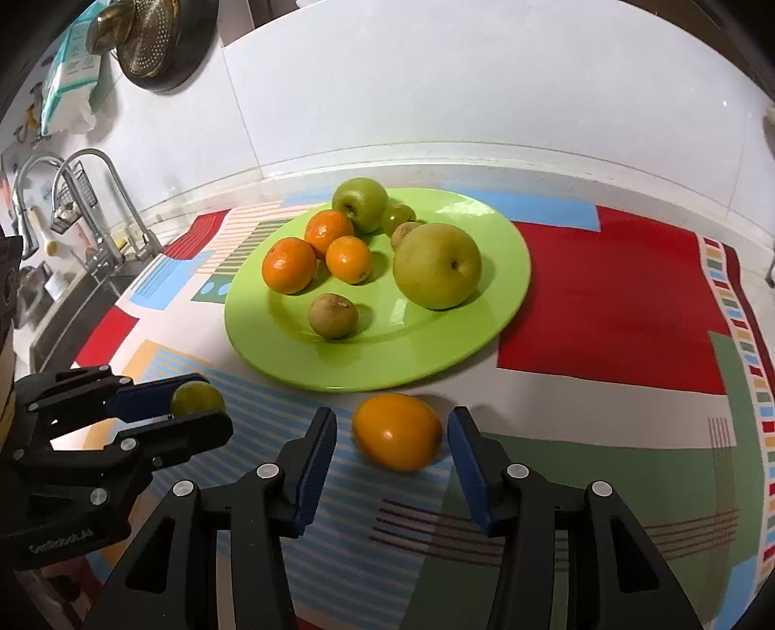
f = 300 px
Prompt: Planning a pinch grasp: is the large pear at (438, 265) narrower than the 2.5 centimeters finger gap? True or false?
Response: false

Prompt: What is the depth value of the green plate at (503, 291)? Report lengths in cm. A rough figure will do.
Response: Roughly 16 centimeters.

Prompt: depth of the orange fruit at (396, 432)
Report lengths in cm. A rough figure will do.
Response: Depth: 11 centimeters.

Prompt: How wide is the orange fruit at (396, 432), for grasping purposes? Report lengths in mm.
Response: Just about 37 millimeters.

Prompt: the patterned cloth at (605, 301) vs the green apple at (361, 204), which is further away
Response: I'd go with the green apple.

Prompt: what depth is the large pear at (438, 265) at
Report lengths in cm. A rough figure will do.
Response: It's 15 centimeters away.

